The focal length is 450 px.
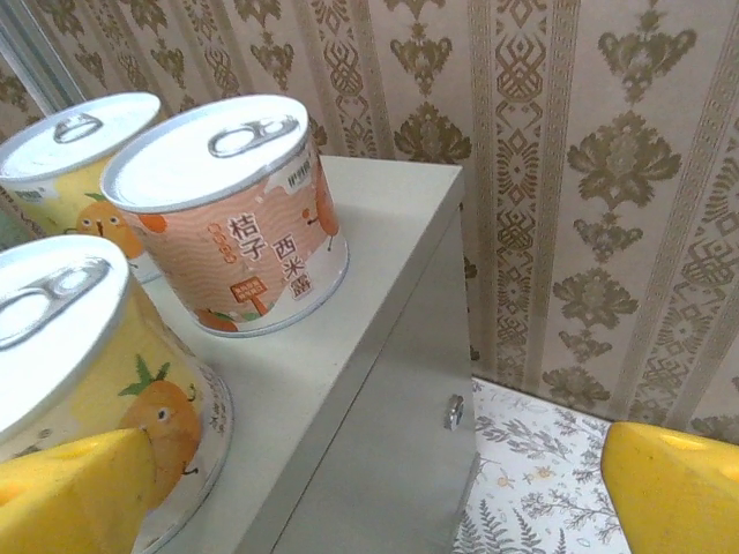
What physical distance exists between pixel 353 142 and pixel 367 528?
0.32 metres

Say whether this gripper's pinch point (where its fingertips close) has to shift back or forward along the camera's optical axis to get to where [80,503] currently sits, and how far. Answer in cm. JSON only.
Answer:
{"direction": "back", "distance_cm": 2.1}

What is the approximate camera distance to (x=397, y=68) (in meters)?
0.34

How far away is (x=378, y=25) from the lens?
0.33 metres

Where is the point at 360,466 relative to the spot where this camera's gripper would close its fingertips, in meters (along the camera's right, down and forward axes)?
(-0.006, 0.043, 0.091)

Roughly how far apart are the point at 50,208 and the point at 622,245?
364 mm

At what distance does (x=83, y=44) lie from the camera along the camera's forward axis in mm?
505

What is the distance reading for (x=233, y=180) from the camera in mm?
135

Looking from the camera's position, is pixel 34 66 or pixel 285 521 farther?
pixel 34 66

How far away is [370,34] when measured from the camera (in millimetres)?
332

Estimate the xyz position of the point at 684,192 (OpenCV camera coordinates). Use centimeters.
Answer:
(20.8, -5.6, 29.8)

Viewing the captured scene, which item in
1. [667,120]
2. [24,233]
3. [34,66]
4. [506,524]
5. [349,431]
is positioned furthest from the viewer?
[24,233]

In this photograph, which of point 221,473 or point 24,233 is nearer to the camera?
point 221,473

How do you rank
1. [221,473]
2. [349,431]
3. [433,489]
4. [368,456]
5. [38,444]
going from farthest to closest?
1. [433,489]
2. [368,456]
3. [349,431]
4. [221,473]
5. [38,444]

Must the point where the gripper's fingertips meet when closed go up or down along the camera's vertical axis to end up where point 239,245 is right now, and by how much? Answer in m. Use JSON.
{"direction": "up", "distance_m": 0.046}

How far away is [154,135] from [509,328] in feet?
1.29

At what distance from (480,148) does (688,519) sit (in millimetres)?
316

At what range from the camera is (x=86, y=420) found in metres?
0.10

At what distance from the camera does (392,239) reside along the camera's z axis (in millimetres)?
200

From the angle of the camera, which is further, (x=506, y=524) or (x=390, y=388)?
(x=506, y=524)

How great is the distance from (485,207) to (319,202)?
25.5 centimetres

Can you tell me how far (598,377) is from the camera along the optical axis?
1.499 ft

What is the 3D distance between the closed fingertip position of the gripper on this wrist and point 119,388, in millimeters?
61

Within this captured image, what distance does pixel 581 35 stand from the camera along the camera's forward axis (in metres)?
0.27

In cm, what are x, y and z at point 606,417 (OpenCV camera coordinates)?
(25.6, 15.4, 49.0)

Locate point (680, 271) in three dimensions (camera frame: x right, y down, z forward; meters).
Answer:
(0.232, -0.004, 0.337)

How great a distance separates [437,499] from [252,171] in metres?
0.28
